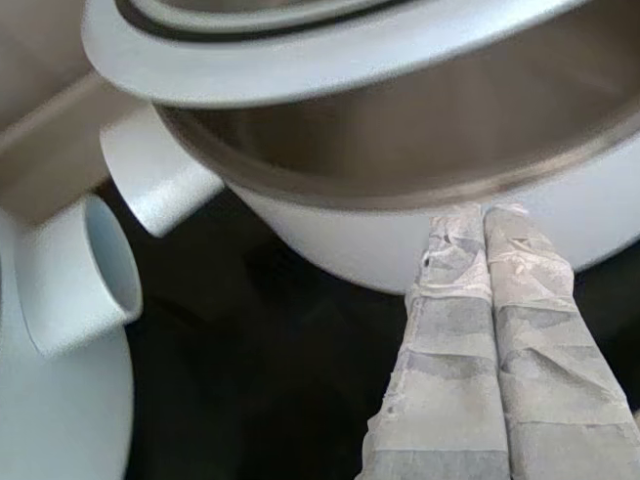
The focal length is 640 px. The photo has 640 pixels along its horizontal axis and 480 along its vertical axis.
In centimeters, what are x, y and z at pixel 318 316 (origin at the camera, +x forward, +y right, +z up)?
(36.1, 0.0, -4.3)

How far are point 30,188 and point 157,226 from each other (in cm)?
25.0

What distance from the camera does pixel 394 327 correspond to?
1.106ft

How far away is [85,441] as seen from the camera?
0.331 meters

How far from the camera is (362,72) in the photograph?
0.209 meters

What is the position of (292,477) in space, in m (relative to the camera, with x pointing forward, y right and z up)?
(0.320, -0.013, -0.119)

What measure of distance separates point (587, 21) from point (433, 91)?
0.351 ft

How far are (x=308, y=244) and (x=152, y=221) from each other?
0.079 m

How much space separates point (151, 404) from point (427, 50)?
0.866 ft

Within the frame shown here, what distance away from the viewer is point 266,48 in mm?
224

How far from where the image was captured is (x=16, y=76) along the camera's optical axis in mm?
541

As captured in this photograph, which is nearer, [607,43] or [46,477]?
[46,477]

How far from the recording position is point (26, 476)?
0.296 m

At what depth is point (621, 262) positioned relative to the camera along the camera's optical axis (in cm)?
30.8

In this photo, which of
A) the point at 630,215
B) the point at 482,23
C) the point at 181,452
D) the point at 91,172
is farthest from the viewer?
the point at 91,172

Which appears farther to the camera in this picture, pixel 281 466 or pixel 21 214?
pixel 21 214

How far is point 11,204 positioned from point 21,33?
130 millimetres

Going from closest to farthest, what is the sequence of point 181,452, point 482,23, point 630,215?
1. point 482,23
2. point 630,215
3. point 181,452

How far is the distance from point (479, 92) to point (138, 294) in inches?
9.19

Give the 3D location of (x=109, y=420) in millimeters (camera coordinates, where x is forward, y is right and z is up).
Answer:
(349, -107, -95)

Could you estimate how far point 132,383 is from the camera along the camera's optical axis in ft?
1.254

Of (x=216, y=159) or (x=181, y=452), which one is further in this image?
(x=181, y=452)

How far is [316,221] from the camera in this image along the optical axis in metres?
0.287
